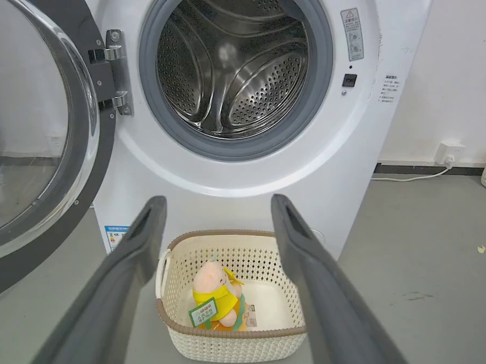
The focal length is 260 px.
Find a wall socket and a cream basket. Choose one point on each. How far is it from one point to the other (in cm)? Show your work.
Wall socket: pixel (452, 147), depth ≈ 108.5 cm
Cream basket: pixel (245, 249), depth ≈ 61.7 cm
Offset across the image ≈ 96.7 cm
Depth offset = 108.5 - 61.7 = 46.8 cm
Total distance = √(offset across the image² + depth offset²) = √(96.7² + 46.8²) = 107.4 cm
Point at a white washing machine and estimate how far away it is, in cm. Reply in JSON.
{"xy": [212, 103], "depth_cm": 83.4}
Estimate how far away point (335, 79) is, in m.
0.475
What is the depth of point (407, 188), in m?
1.081
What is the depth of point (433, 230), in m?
0.883
